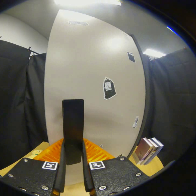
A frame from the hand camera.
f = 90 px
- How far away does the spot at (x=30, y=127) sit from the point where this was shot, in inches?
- Approximately 30.6in.
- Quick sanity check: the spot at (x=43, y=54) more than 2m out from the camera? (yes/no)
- no
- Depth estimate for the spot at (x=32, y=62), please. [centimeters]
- 93.1cm, roughly.
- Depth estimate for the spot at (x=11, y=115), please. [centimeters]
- 59.2cm.
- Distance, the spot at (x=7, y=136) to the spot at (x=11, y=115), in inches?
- Around 11.3in.
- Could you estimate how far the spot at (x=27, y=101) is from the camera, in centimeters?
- Approximately 82.2cm.
